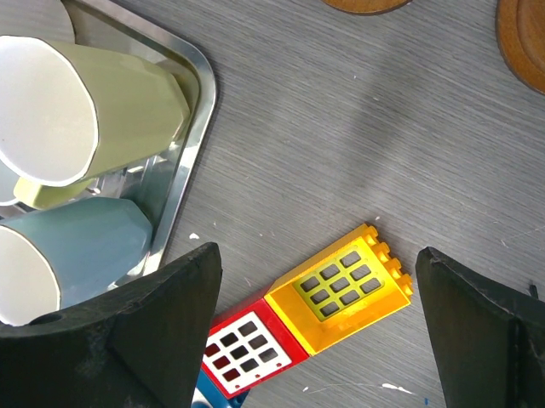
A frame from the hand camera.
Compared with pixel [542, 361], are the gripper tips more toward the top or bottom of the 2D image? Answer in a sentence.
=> The gripper tips are nearer the top of the 2D image than pixel [542, 361].
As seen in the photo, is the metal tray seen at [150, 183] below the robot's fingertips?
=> No.
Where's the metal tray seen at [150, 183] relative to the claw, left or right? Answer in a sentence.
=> Measured against the claw, the metal tray lies left.
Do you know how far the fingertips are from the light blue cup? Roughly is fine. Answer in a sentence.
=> The distance separating the light blue cup from the fingertips is 0.20m.
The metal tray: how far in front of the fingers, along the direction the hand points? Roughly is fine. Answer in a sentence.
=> Moving straight along its axis, the tool tip reaches the level of the metal tray after 0.15m.
